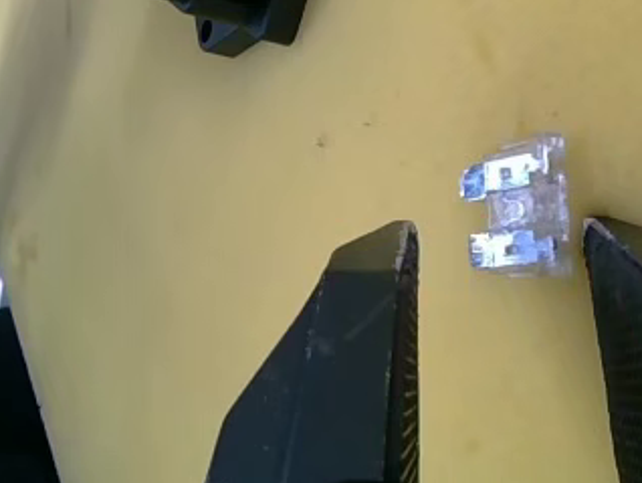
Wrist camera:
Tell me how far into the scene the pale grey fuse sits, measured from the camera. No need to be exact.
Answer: 10 centimetres
